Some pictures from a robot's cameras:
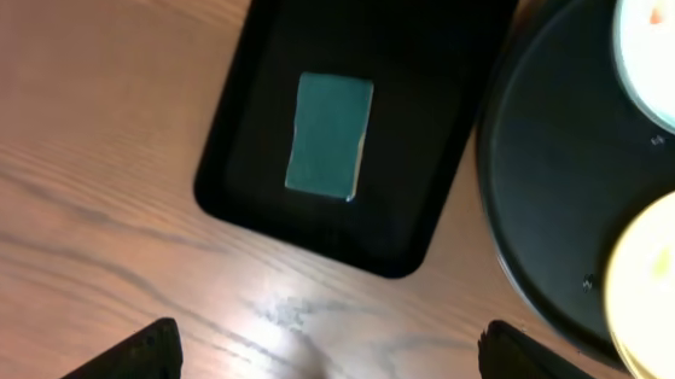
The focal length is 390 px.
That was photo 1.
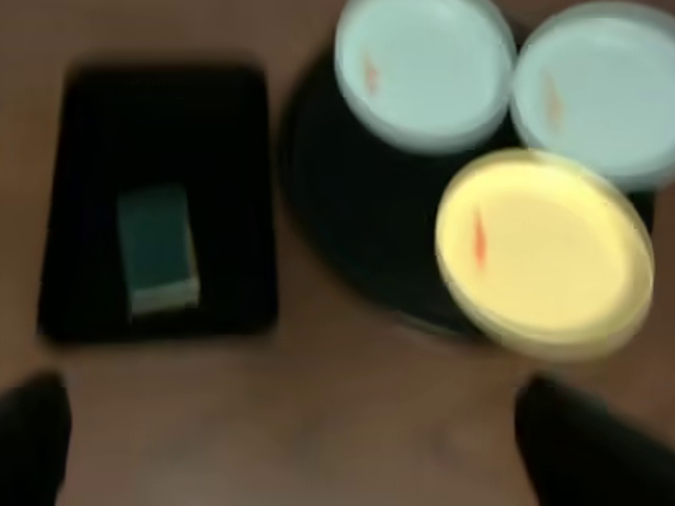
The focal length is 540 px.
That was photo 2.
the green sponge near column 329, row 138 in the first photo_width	5.8 cm
